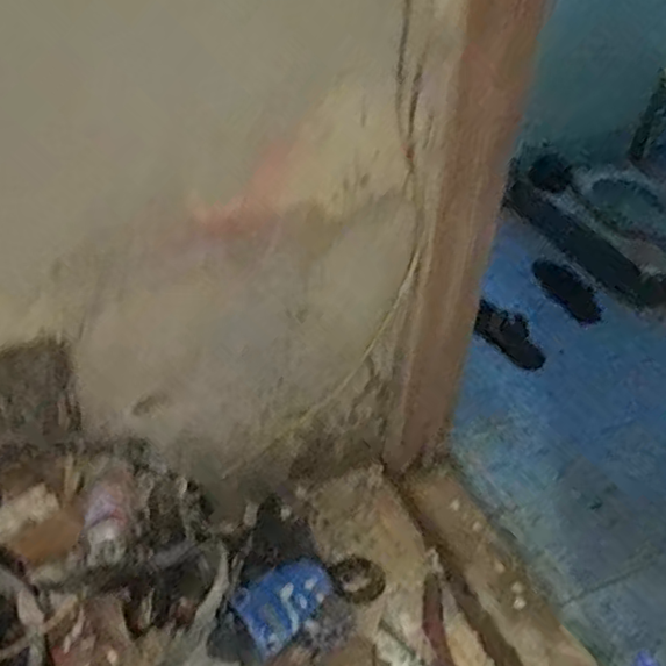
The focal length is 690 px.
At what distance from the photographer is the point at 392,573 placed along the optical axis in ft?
4.18

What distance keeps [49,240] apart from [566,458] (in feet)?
3.49

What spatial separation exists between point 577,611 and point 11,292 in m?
1.05

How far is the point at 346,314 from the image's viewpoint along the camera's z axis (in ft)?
3.81

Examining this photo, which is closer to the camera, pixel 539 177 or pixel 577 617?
pixel 577 617

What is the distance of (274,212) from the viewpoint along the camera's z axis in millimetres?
977

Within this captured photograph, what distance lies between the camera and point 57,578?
97.2 centimetres

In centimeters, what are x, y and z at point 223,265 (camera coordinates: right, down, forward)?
(-16.0, -9.8, 99.8)

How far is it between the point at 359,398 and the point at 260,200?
1.570ft

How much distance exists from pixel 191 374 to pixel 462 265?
0.48 m

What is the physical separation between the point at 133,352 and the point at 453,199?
1.770 ft

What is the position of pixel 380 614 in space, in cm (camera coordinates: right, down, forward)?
(8.4, 49.5, 120.4)

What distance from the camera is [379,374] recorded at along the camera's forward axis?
126.9 centimetres

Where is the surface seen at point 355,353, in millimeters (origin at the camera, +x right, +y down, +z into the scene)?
(39, 37, 1222)

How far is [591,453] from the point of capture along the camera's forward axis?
143.4 cm

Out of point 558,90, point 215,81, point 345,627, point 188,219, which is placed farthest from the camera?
point 558,90

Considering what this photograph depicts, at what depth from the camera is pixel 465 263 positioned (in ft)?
3.77

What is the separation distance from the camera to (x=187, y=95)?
80.8 centimetres

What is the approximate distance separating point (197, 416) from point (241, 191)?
0.41 metres

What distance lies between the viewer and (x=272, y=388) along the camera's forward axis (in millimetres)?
1199

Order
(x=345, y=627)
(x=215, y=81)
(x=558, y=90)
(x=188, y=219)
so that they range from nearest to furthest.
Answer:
1. (x=215, y=81)
2. (x=188, y=219)
3. (x=345, y=627)
4. (x=558, y=90)

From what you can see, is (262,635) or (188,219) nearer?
(188,219)

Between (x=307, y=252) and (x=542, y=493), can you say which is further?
(x=542, y=493)
